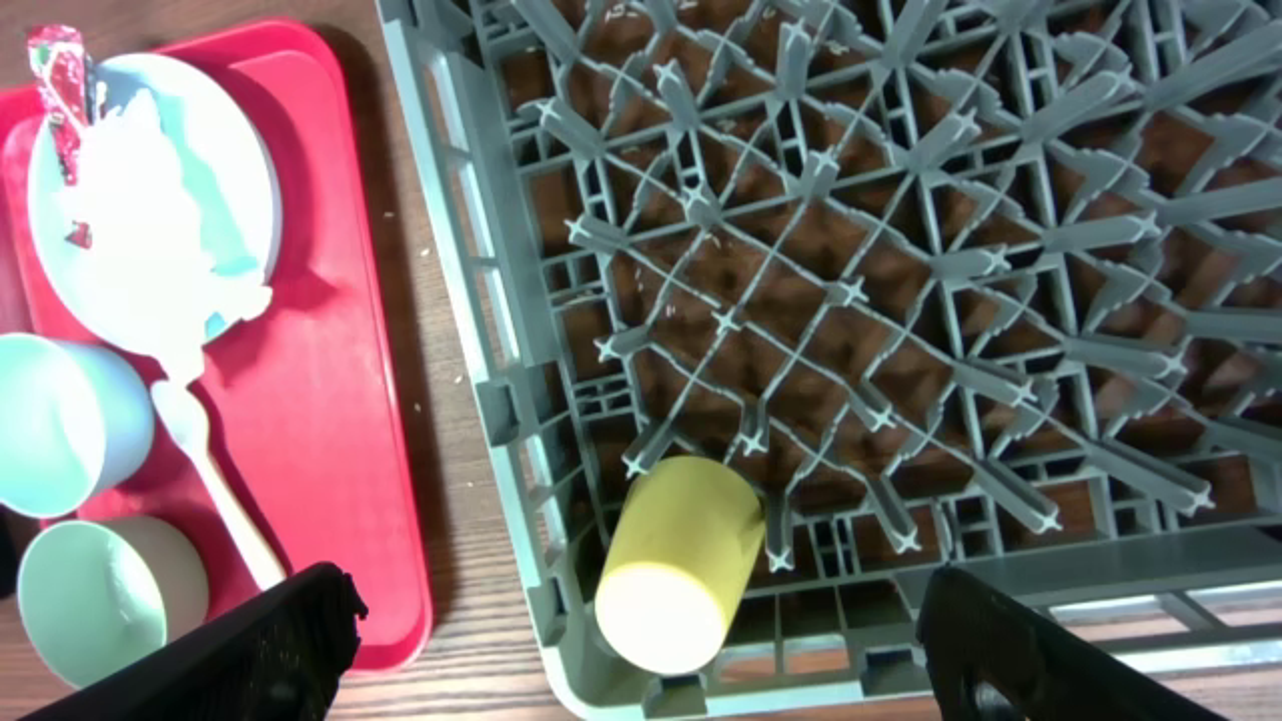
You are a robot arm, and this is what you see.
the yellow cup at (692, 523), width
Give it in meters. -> around 0.062 m
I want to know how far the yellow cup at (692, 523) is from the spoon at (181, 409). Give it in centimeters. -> around 35.7 cm
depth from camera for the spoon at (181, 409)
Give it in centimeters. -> around 42.8 cm
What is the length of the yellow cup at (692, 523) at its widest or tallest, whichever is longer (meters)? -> around 0.101 m
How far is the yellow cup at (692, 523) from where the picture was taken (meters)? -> around 0.291 m
